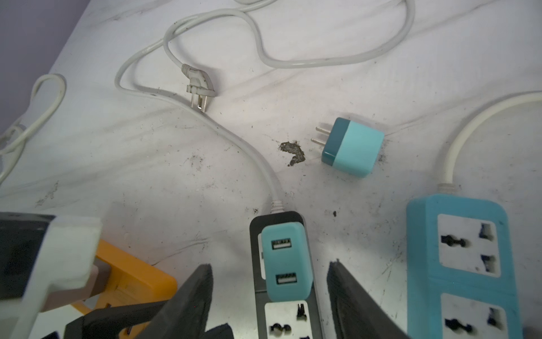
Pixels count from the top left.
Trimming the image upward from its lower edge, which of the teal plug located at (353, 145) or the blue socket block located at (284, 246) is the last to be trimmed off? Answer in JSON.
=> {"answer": "the teal plug"}
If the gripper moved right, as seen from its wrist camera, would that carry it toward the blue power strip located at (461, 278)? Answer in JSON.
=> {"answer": "yes"}
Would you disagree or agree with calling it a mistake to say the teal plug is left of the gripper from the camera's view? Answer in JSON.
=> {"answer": "agree"}
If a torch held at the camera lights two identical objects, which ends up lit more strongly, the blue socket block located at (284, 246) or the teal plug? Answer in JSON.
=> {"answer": "the blue socket block"}
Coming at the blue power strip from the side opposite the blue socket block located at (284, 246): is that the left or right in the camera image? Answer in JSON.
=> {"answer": "right"}
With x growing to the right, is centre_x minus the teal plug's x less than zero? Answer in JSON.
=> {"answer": "yes"}
